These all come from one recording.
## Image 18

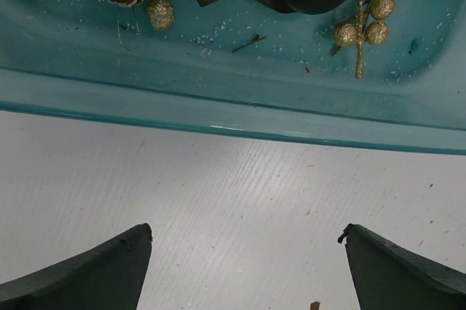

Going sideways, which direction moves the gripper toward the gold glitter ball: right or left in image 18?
left
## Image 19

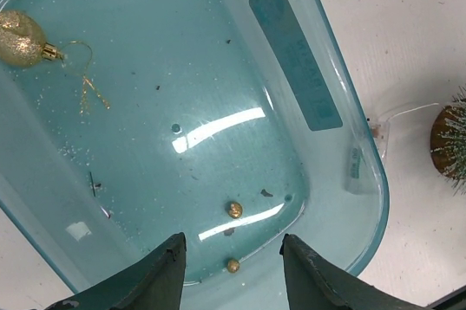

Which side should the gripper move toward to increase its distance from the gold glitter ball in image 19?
right
